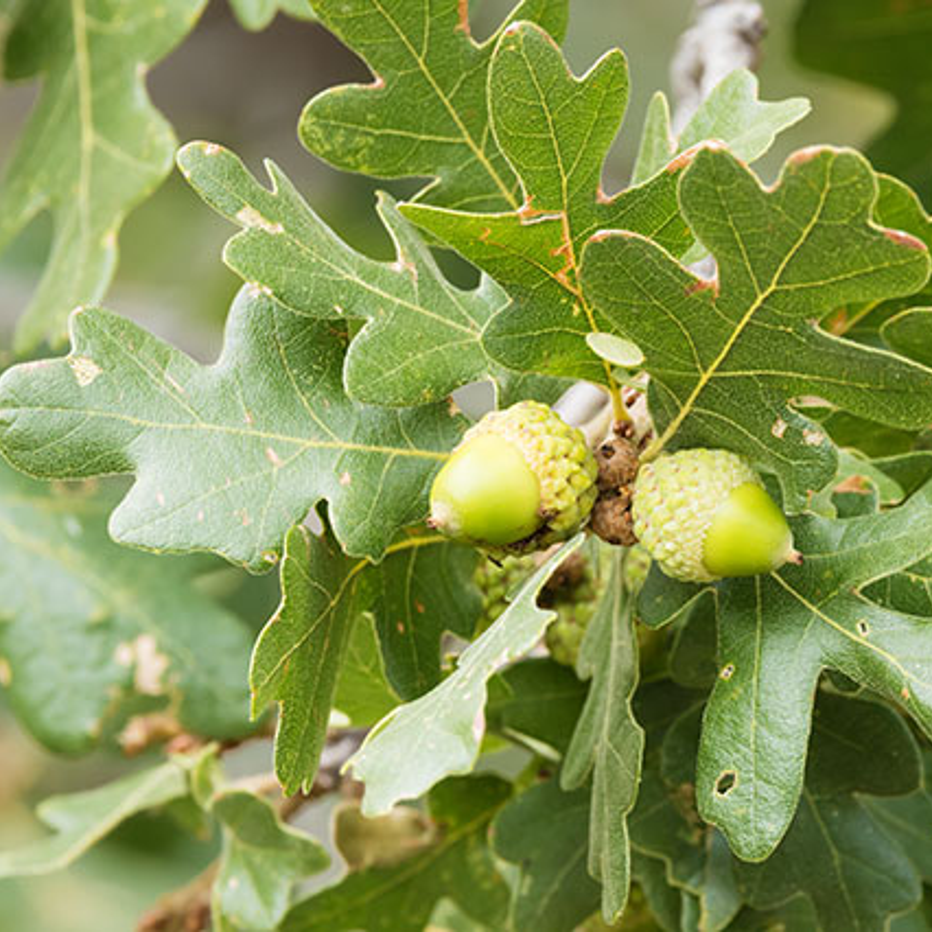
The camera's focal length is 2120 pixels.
Measure the width of the acorn cluster from the image.
A. 0.9 in
B. 0.4 in
C. 0.2 in
A
Can you tell how far the green acorn @ (515, 482) is from the camera?
A. 7.0 in
B. 9.9 in
B
The acorn cluster — how long is it?
A. 1.7 in
B. 3.5 in
A
width of the green acorn @ (515, 482)? [inches]
0.7 in.
